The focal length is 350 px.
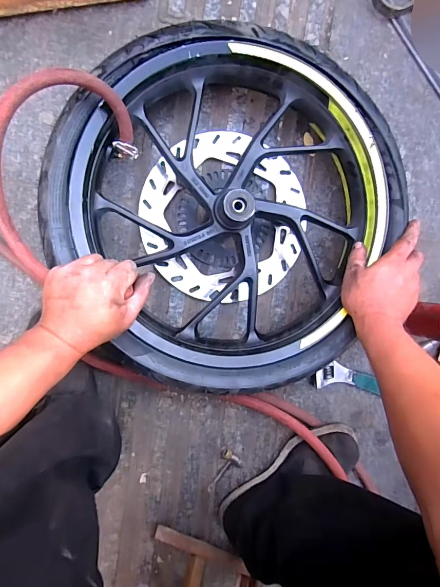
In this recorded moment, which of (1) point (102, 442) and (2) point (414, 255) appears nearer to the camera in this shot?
(1) point (102, 442)

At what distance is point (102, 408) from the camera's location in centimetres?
45.7

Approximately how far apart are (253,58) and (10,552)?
58.8cm

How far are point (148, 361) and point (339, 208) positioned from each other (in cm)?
43.0

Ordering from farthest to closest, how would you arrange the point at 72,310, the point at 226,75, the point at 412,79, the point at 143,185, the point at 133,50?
1. the point at 412,79
2. the point at 143,185
3. the point at 226,75
4. the point at 133,50
5. the point at 72,310

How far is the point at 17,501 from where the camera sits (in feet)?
0.75

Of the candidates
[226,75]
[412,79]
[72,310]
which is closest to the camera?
[72,310]

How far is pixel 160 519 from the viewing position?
63.4cm

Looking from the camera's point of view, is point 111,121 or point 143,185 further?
point 143,185

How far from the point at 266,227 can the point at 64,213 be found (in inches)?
13.03

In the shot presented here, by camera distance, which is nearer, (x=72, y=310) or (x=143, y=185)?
(x=72, y=310)

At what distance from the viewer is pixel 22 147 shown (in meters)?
0.56

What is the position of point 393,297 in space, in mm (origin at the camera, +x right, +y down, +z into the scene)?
(234, 5, 488)

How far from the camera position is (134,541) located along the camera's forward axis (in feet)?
2.07

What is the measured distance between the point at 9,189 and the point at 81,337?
32.8cm

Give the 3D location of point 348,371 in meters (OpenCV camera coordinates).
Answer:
(0.233, 0.140, 0.657)

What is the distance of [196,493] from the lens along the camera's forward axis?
0.64m

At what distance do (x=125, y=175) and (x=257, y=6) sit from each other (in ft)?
1.23

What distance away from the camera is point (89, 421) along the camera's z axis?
0.41m

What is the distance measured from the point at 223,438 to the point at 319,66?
2.026 ft

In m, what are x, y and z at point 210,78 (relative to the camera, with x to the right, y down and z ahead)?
(-0.015, -0.323, 0.520)

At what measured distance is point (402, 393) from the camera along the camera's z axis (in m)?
0.37

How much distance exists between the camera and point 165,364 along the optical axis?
0.49 metres
